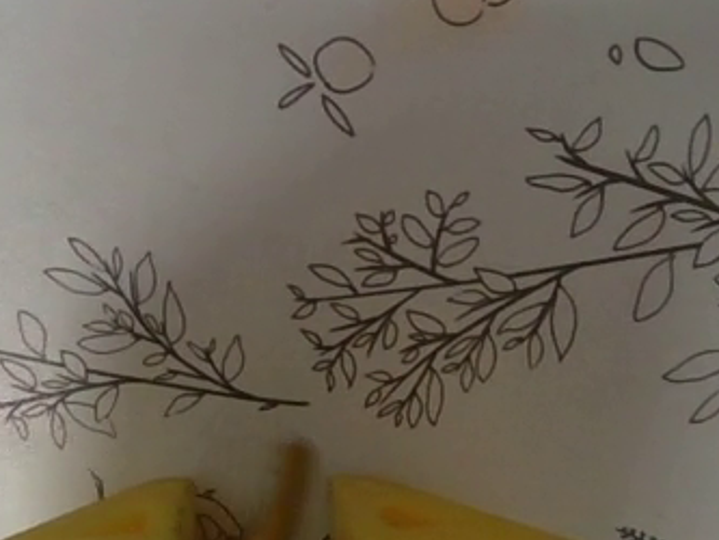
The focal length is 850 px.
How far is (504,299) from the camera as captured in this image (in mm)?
90

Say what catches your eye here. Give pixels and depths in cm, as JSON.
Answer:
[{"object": "brass key", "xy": [281, 508], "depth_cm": 9.5}]

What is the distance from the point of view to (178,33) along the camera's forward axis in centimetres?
8.1

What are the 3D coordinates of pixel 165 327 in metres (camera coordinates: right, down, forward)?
(-0.021, 0.006, 0.088)

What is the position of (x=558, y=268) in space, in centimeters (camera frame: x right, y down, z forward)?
(2.0, 0.0, 9.0)

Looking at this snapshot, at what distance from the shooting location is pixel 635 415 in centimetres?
9.5

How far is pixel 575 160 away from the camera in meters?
0.09

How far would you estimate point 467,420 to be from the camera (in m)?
0.09

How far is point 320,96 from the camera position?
0.08 metres

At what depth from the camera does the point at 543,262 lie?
9.0 cm

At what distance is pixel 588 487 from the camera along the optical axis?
0.317 feet

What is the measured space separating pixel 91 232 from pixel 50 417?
0.070 ft
